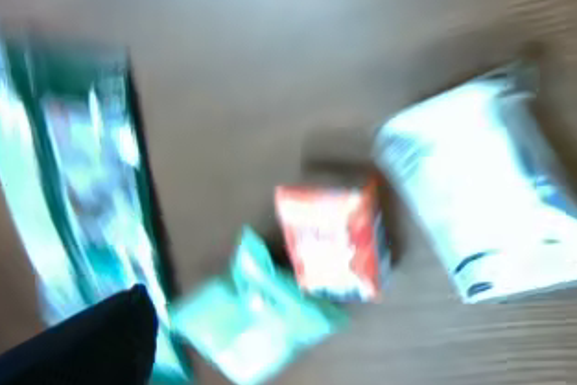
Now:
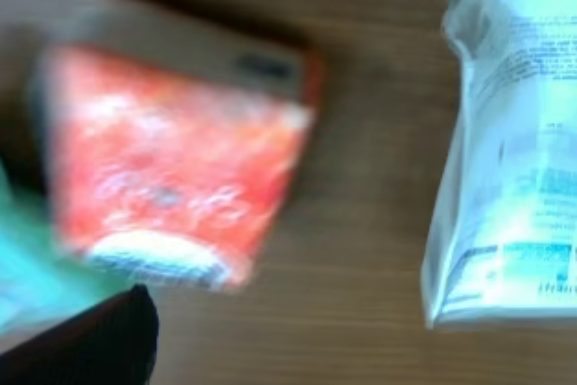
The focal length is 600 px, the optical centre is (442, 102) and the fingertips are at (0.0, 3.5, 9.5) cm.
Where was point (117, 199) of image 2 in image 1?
[309, 256]
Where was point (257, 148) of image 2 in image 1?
[347, 216]
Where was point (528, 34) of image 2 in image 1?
[407, 137]
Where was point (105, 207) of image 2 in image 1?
[307, 260]
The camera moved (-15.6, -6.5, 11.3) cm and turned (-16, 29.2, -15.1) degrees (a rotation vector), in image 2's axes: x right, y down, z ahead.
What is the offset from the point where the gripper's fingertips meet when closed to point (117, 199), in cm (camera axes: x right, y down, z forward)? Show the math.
Match in image 1: (309, 256)
Lens distortion: small
With the camera's turn undone = (309, 256) rotated by (16, -29.2, 15.1) degrees = (-107, 4)
Disparity in x = -107 − 117 = -224 px
Pixels from centre = -107 − 442 = -549 px
Depth = (focal length × move right − pixels from centre × move ahead) ÷ disparity = (600 × (-15.6) − (-549) × 11.3) ÷ (-224) = (-9360 − (-6203.7)) ÷ (-224) = -3156.3 ÷ (-224) = 14.1 cm
Right of the camera = (x − centre x) × depth ÷ focal length = (117 − 442) × 14.1 ÷ 600 = -7.6 cm
Down from the camera = (y − centre y) × depth ÷ focal length = (199 − 102) × 14.1 ÷ 600 = 2.3 cm
Offset = (right, down, depth) − fingertips = (-7.6, 2.3, 14.1) − (0.0, 3.5, 9.5) = (-7.6, -1.2, 4.6) cm
Between the fingers? no
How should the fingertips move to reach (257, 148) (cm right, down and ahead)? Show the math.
Match in image 1: (347, 216)
Lens distortion: small
With the camera's turn undone = (347, 216) rotated by (16, -29.2, 15.1) degrees = (-37, -32)
Disparity in x = -37 − 257 = -294 px
Pixels from centre = -37 − 442 = -479 px
Depth = (focal length × move right − pixels from centre × move ahead) ÷ disparity = (600 × (-15.6) − (-479) × 11.3) ÷ (-294) = (-9360 − (-5412.7)) ÷ (-294) = -3947.3 ÷ (-294) = 13.4 cm
Right of the camera = (x − centre x) × depth ÷ focal length = (257 − 442) × 13.4 ÷ 600 = -4.1 cm
Down from the camera = (y − centre y) × depth ÷ focal length = (148 − 102) × 13.4 ÷ 600 = 1.0 cm
Offset = (right, down, depth) − fingertips = (-4.1, 1.0, 13.4) − (0.0, 3.5, 9.5) = (-4.1, -2.5, 3.9) cm
Between the fingers? no
